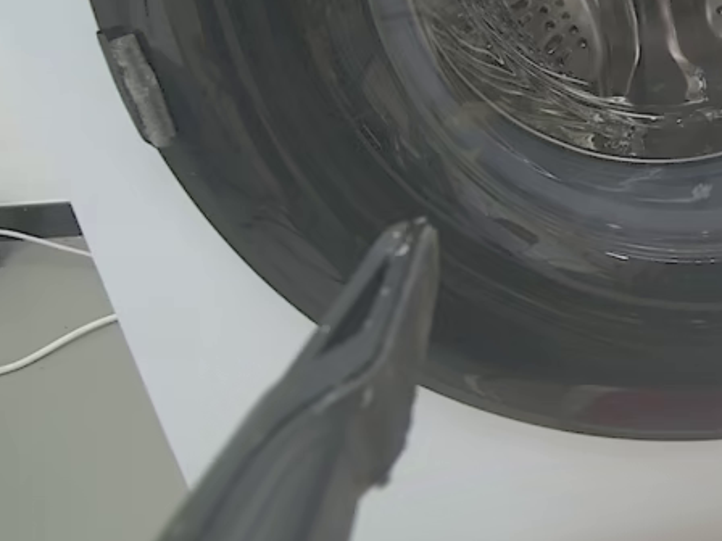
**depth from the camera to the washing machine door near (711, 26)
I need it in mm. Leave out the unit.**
371

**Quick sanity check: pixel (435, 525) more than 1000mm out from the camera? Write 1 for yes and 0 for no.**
0

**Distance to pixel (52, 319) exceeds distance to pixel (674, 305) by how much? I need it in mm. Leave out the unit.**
698

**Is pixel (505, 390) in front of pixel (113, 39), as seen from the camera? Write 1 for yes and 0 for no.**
0

